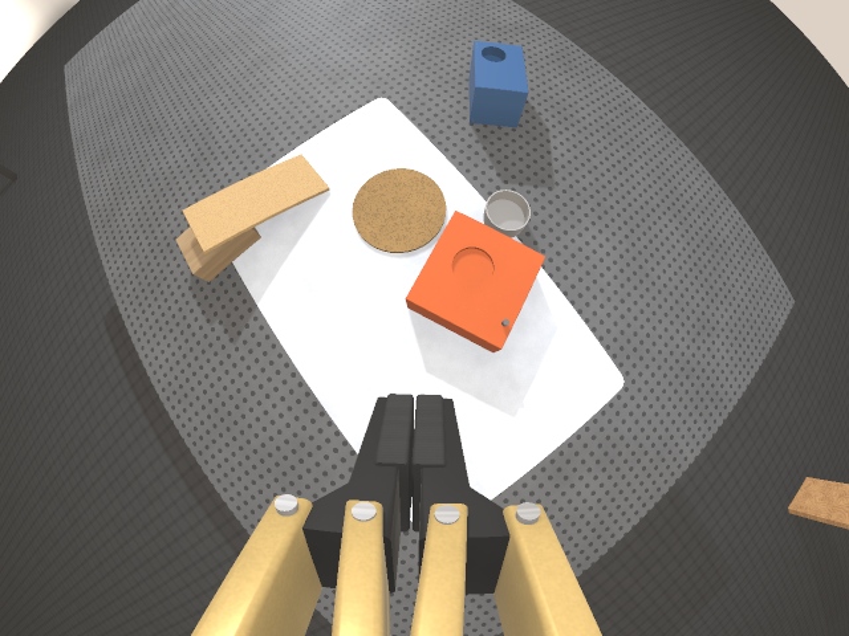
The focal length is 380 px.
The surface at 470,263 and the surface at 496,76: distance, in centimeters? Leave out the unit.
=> 22.5
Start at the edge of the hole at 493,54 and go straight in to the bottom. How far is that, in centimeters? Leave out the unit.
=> 1.5
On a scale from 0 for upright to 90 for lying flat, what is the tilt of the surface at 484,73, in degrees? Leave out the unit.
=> 90
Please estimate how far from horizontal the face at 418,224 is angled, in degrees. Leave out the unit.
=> 0
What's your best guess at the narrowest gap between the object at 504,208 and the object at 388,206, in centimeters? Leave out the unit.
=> 4.1
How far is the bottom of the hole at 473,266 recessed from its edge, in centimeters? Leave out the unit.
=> 0.4
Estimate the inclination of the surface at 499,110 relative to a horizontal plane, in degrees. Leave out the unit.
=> 90
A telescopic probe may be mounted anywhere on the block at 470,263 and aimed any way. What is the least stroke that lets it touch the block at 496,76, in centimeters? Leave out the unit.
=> 14.8
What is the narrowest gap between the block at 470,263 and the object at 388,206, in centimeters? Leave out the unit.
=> 1.0
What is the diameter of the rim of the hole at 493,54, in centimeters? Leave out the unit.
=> 3.0
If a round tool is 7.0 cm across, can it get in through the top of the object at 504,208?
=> no
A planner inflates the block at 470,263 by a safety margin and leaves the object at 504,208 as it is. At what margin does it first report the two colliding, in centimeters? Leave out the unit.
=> 1.3
